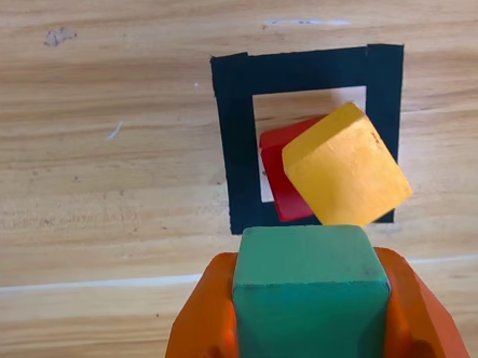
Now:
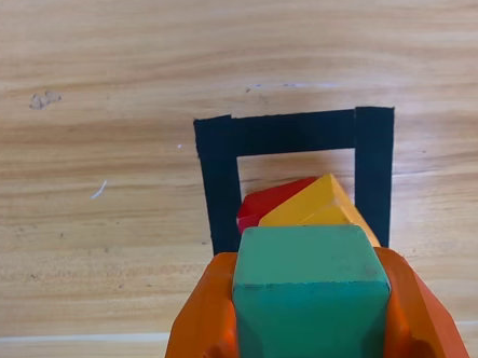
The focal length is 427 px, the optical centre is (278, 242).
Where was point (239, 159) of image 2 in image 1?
[254, 97]
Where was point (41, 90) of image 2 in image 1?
[56, 26]
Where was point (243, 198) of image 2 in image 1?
[258, 137]
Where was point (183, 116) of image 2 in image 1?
[200, 54]
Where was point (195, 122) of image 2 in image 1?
[212, 60]
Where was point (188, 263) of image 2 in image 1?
[203, 204]
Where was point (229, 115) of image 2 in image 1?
[245, 53]
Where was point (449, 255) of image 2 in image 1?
[452, 191]
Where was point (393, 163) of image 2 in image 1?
[401, 100]
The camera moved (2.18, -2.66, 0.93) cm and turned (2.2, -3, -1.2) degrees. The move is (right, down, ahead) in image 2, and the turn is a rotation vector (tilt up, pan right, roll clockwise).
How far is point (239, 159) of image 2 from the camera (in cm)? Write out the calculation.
Same point in image 1: (254, 97)
Lens distortion: small
With the camera's turn undone = (254, 97) rotated by (-2.2, 3, 1.2) degrees = (279, 115)
Disparity in y = 115 - 159 = -44 px
Pixels from centre = 115 - 242 = -127 px
Depth = (focal length · move down - pixels from centre · move ahead) / disparity = (427 · (-2.66) - (-127) · 0.93) / (-44) = (-1135.82 - (-118.11)) / (-44) = -1017.71 / (-44) = 23.1 cm
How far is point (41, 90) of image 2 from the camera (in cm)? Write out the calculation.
Same point in image 1: (56, 26)
Lens distortion: small
With the camera's turn undone = (56, 26) rotated by (-2.2, 3, 1.2) degrees = (92, 47)
Disparity in x = 92 - 41 = 51 px
Pixels from centre = 92 - 278 = -186 px
Depth = (focal length · move right - pixels from centre · move ahead) / disparity = (427 · 2.18 - (-186) · 0.93) / 51 = (930.86 - (-172.98)) / 51 = 1103.84 / 51 = 21.6 cm
